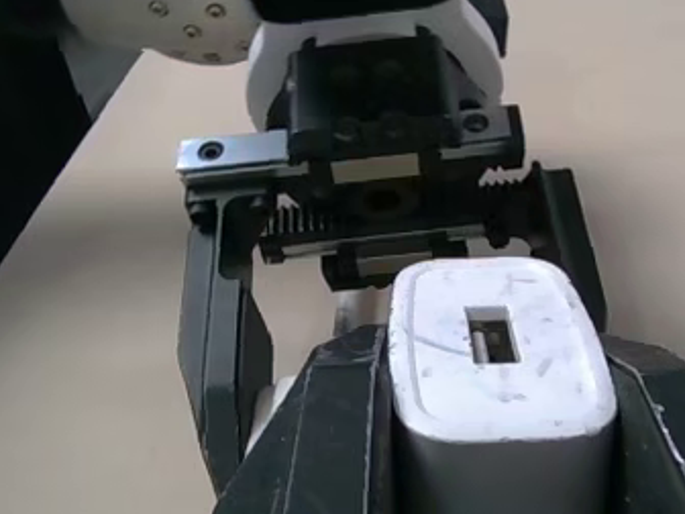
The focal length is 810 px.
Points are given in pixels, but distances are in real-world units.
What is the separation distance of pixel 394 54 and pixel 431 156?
0.026 meters

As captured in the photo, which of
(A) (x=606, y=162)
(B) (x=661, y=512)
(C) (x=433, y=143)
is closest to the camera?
(B) (x=661, y=512)

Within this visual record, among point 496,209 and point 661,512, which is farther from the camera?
point 496,209

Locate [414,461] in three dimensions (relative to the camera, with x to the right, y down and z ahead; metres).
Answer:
(0.007, 0.019, 0.074)

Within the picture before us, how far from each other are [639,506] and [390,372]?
27mm

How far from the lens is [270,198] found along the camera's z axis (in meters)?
0.184

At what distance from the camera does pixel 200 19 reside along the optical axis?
249 mm

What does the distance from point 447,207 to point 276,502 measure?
132mm

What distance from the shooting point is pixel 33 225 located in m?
0.319

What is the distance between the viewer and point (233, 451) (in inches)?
5.86

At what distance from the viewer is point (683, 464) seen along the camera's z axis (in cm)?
6.4

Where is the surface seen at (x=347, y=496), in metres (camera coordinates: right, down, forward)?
(0.000, 0.019, 0.063)

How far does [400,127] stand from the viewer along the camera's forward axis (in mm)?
167

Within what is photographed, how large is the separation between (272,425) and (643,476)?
0.110 feet

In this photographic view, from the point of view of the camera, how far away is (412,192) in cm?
18.5

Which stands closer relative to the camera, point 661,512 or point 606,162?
point 661,512

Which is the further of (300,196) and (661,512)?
(300,196)

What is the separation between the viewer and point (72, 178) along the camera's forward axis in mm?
352

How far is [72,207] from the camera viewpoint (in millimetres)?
329

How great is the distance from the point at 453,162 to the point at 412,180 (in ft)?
0.036

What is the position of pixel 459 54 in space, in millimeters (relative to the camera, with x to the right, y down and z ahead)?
(29, -49, 195)

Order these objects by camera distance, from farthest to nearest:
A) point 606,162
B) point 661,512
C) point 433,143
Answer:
point 606,162
point 433,143
point 661,512
